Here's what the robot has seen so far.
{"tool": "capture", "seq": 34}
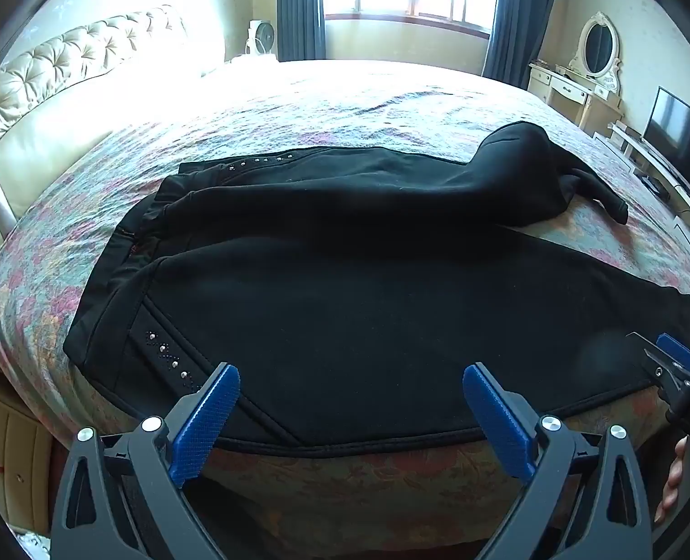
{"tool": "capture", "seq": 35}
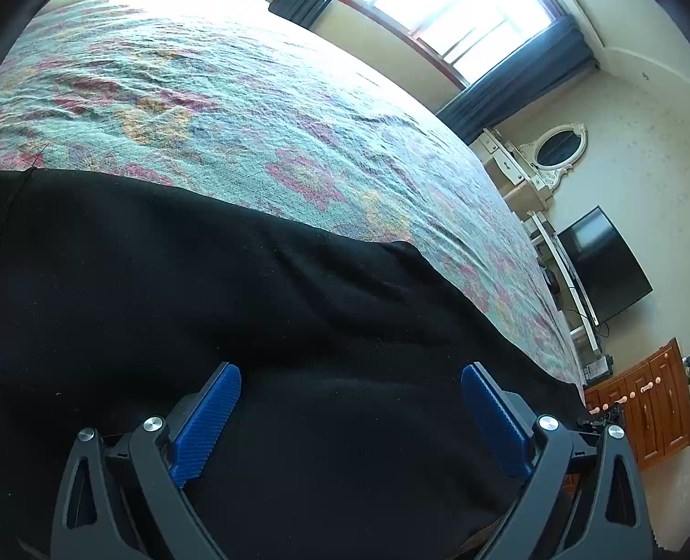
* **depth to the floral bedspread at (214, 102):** 8.9 inches
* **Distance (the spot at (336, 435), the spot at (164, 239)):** 4.6 inches
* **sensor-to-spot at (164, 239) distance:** 4.0 inches
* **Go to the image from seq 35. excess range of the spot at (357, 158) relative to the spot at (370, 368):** 7.4 inches
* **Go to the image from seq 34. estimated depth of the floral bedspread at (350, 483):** 5.0 inches
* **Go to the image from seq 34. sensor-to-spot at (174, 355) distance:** 6.5 inches
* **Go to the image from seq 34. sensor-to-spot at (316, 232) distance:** 9.3 inches
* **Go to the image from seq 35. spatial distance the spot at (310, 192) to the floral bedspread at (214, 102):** 6.1 inches
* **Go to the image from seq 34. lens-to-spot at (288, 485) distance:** 4.9 inches
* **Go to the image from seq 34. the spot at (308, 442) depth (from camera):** 5.4 inches
